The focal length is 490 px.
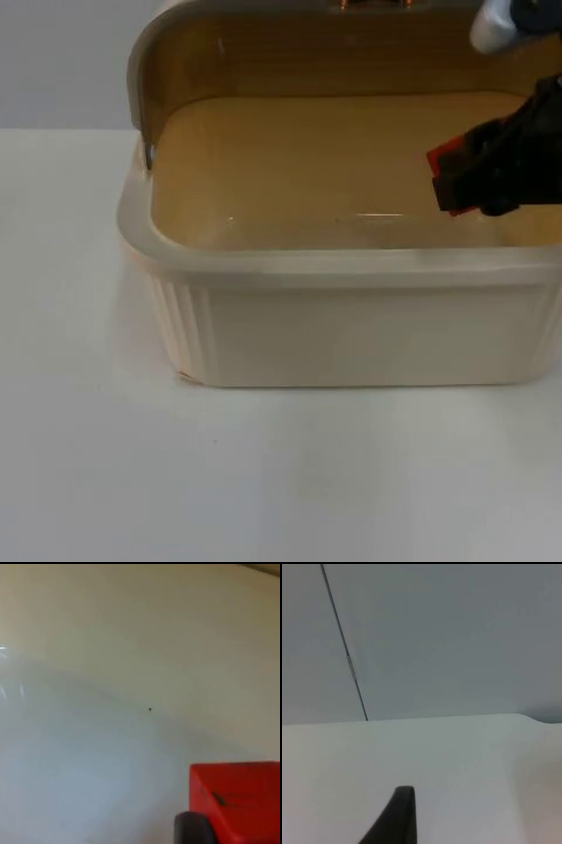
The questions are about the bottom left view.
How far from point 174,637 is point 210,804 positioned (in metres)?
0.185

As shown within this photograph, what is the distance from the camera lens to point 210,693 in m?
0.298

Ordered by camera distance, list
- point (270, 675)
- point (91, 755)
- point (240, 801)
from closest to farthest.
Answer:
point (240, 801) < point (270, 675) < point (91, 755)

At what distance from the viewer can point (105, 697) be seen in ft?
1.092

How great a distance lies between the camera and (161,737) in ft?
1.041

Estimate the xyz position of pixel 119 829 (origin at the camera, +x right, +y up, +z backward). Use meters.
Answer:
(-0.012, -0.071, -0.275)

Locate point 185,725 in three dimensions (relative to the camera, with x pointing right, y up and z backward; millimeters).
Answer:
(30, -14, -325)

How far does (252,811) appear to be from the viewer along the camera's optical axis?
9.8cm

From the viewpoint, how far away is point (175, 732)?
320 mm

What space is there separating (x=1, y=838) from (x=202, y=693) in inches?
5.63

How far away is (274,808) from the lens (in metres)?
0.099

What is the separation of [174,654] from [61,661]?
0.302 feet

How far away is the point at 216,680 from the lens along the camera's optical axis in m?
0.289

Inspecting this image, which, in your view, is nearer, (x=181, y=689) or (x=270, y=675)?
(x=270, y=675)

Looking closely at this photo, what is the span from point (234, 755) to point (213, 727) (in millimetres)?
22

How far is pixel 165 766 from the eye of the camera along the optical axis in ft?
0.997

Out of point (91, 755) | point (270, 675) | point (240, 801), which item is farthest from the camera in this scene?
point (91, 755)

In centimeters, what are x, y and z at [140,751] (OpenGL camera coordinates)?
(0.1, -3.0, -30.9)

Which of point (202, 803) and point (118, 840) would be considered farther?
point (118, 840)

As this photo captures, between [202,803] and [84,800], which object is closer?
[202,803]

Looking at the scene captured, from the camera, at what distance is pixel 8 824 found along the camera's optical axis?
0.271 meters

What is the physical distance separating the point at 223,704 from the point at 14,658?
5.99 inches
